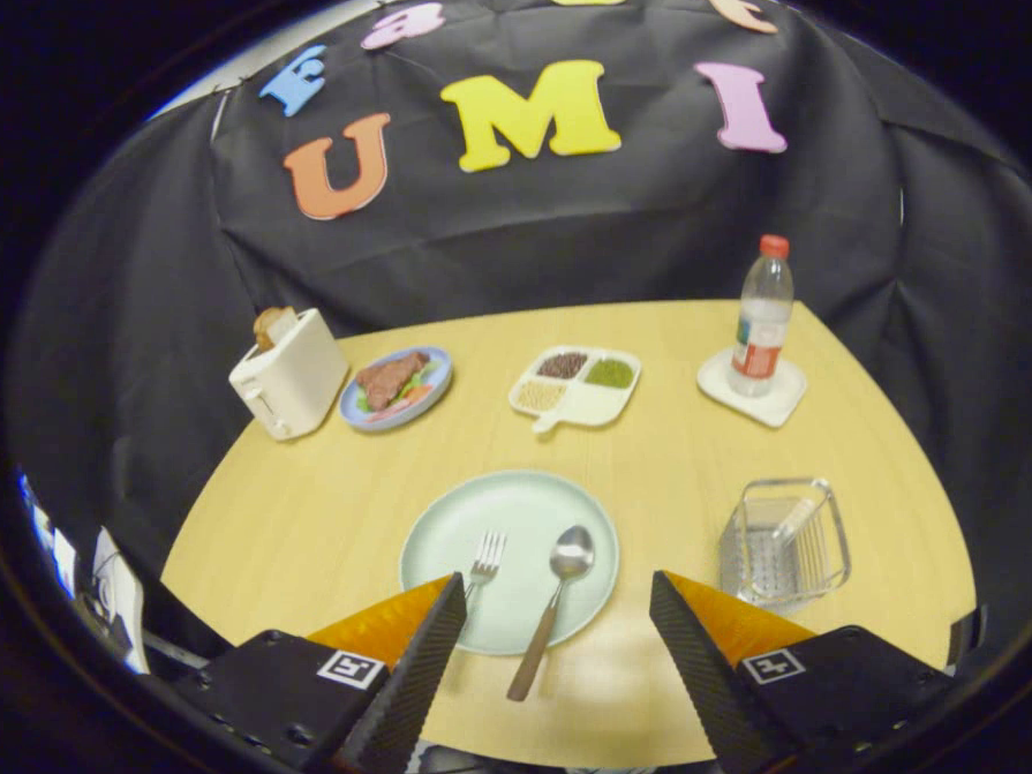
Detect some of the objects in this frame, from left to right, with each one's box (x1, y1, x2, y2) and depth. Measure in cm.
1. white toaster: [228, 309, 348, 441]; 43.1 cm
2. bread slice: [253, 307, 295, 352]; 40.7 cm
3. blue plate: [339, 346, 453, 433]; 54.5 cm
4. steak: [355, 352, 429, 412]; 52.3 cm
5. light green plate: [400, 471, 618, 655]; 35.2 cm
6. metal fork: [465, 531, 506, 600]; 32.2 cm
7. metal spoon: [507, 526, 595, 701]; 30.3 cm
8. white divided dish: [509, 345, 641, 434]; 46.8 cm
9. white divided dish: [696, 348, 807, 428]; 42.0 cm
10. metal wire basket: [720, 478, 850, 610]; 27.5 cm
11. plastic bottle: [728, 234, 793, 398]; 34.9 cm

